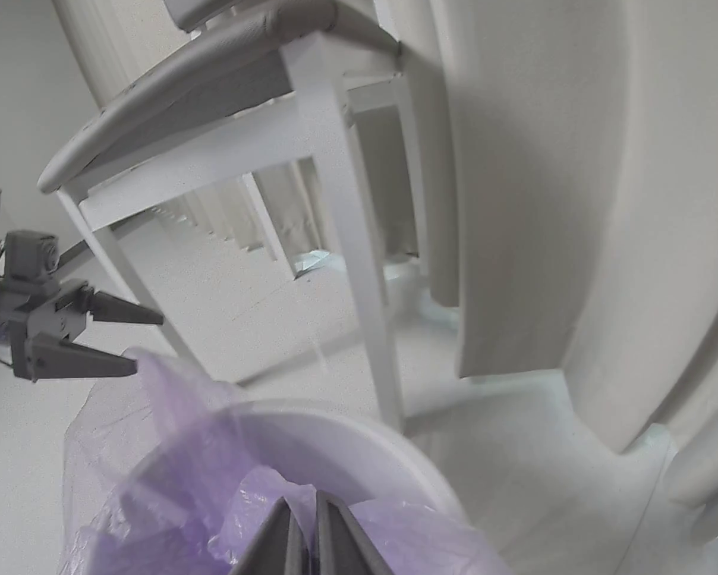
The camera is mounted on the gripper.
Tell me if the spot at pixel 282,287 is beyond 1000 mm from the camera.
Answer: no
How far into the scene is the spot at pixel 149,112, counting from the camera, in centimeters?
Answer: 17.2 cm
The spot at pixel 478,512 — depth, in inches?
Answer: 11.4 in
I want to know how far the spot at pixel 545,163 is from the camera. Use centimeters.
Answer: 25.0 cm
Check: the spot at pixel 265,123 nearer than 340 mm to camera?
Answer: yes
